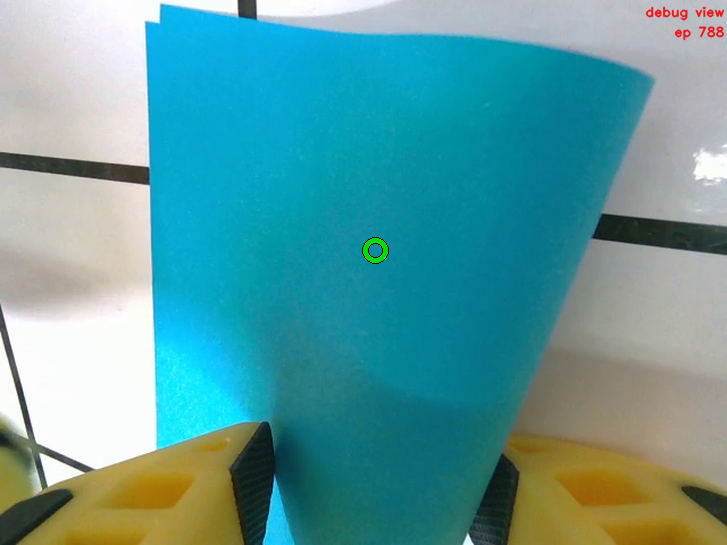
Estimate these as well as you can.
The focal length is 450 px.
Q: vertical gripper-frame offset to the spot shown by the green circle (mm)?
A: Up 45 millimeters
